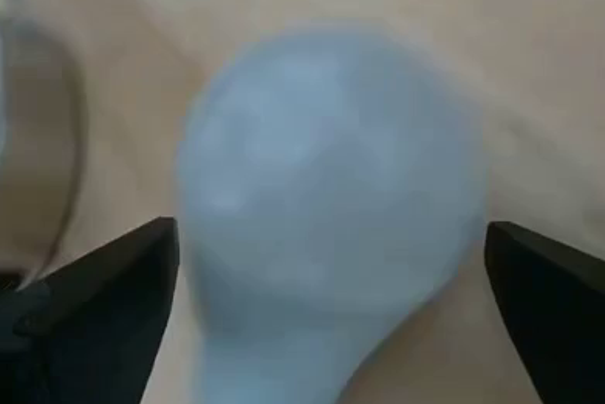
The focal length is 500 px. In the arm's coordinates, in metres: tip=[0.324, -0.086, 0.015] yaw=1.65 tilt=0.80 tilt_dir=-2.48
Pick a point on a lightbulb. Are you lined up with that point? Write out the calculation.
Lightbulb: at (331, 164)
Going straight down, the gripper lands at: (366, 241)
Gap right in the picture ≈ -0.007 m
Gap up in the picture ≈ 0.021 m
Picture right, in the arm's axes = (cos(yaw), sin(yaw)) = (cos(1.65), sin(1.65)) = (-0.079, 0.997)
Picture up, in the arm's axes = (-sin(yaw), cos(yaw)) = (-0.997, -0.079)
Move = gap right × picture right + gap up × picture up = -0.007 × (-0.079, 0.997) + 0.021 × (-0.997, -0.079) = (-0.020, -0.009) m
New position = tip + move = (0.324, -0.086) + (-0.020, -0.009) = (0.304, -0.095) m
Distance to move = √((-0.020)² + (-0.009)²) = 0.022 m
Lined up (within 0.02 m)? 0.022 ≥ 0.02, so no
